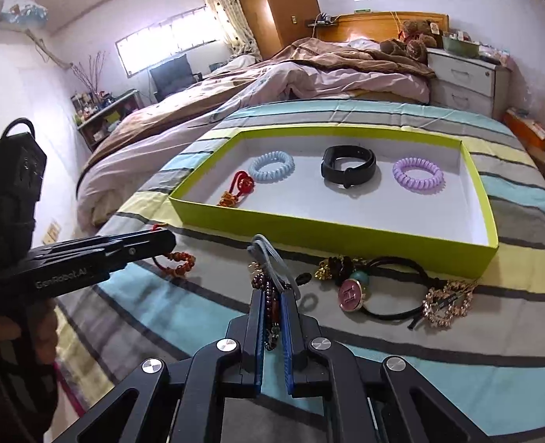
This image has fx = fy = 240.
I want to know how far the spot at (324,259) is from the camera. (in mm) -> 160 millimeters
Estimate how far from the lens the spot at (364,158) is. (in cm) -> 24.7 centimeters
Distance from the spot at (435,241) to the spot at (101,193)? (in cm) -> 84.6 centimeters
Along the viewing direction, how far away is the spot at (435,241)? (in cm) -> 11.9 centimeters
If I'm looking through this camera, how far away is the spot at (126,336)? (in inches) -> 6.1 inches
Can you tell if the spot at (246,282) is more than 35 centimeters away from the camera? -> no
